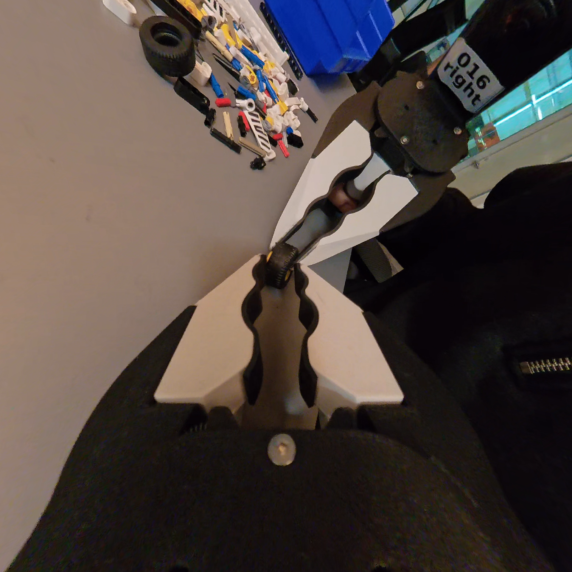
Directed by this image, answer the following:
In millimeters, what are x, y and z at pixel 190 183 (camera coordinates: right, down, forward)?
(-59, -63, 148)

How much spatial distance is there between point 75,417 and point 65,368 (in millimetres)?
18

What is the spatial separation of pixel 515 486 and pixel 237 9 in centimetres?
44.0

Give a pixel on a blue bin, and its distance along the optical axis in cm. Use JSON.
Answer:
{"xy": [328, 34], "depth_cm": 29.6}

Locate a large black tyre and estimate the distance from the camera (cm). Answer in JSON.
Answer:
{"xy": [168, 46], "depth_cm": 15.5}

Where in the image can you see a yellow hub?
[288,276]

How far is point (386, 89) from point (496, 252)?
17.4cm

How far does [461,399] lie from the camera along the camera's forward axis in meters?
0.17

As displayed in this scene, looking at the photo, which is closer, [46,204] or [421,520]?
[421,520]

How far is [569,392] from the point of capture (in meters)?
0.13

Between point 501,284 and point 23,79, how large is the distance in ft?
1.05

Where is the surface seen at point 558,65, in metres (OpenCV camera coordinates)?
(3.931, -3.187, 3.467)

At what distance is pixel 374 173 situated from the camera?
7.19 inches

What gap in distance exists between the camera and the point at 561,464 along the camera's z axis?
0.12 m

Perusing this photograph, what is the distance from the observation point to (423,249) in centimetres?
32.9

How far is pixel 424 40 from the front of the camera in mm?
1513

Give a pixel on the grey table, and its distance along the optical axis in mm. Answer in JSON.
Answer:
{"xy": [93, 185], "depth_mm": 110}

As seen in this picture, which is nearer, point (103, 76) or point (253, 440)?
point (253, 440)

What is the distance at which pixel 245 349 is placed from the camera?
78 mm

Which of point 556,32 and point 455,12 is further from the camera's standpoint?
point 455,12

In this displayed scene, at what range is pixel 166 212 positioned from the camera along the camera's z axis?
0.13 meters
